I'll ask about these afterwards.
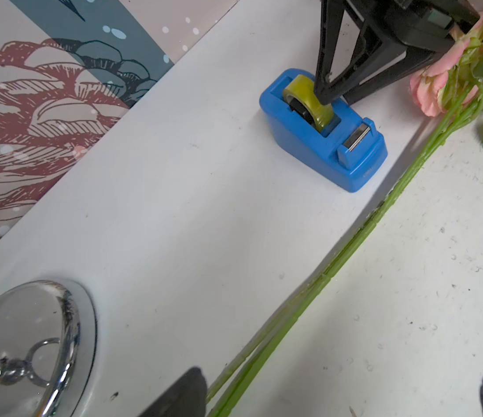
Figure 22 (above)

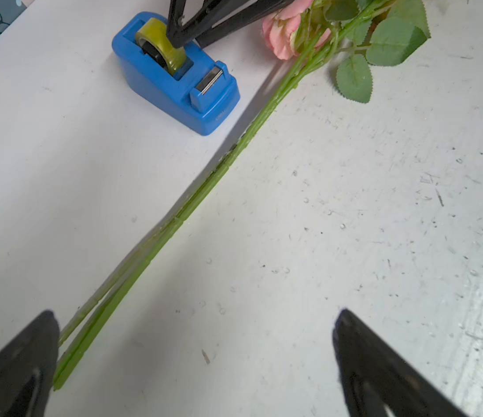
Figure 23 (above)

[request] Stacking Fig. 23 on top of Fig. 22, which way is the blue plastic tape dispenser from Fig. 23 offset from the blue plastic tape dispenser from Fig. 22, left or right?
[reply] left
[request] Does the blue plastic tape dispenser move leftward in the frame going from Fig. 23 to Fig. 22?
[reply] no
